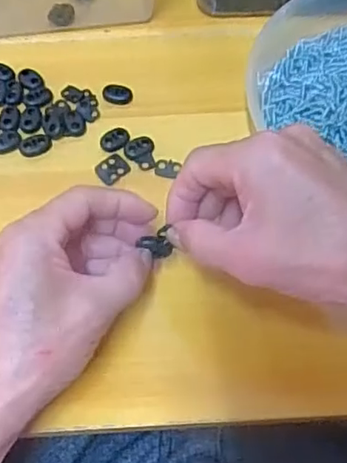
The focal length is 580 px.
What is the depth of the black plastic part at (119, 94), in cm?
42.9
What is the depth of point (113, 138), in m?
0.407
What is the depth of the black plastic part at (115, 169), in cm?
39.9
